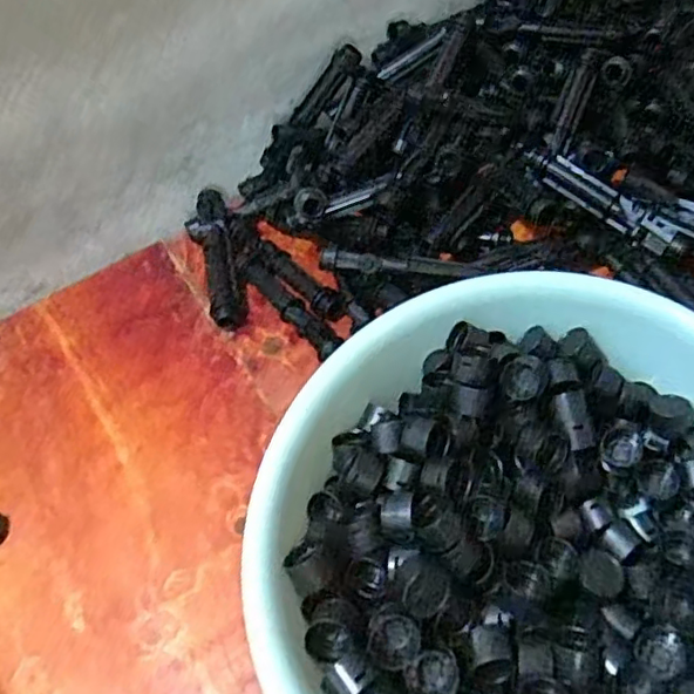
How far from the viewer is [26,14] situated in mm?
492

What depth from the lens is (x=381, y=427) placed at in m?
0.419

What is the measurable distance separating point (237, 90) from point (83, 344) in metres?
0.249

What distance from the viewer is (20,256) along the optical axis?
0.616 m

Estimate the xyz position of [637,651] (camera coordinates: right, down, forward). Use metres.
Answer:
(0.154, 0.158, 0.366)

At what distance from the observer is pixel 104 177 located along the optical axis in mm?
600

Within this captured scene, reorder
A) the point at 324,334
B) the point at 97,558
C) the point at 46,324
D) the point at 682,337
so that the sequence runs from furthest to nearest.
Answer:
the point at 46,324 > the point at 324,334 > the point at 97,558 > the point at 682,337

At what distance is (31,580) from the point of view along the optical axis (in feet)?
1.653

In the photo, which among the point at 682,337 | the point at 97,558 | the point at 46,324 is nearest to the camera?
the point at 682,337

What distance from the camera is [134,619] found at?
1.555ft

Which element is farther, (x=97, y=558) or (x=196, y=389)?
(x=196, y=389)

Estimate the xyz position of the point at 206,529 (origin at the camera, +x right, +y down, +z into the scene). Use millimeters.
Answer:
(-87, 115, 493)

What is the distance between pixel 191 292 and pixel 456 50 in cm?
31.5

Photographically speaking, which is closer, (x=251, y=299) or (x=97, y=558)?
(x=97, y=558)

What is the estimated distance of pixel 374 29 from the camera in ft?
2.013

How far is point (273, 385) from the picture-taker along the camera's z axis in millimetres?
556

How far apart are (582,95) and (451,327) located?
253 millimetres

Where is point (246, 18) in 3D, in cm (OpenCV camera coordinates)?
(-8.2, -27.5, 56.4)

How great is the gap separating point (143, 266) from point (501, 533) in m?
0.419

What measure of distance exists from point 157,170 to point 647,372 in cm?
44.5

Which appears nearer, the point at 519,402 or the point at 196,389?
the point at 519,402

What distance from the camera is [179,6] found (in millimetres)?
535

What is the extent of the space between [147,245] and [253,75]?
18.7 cm
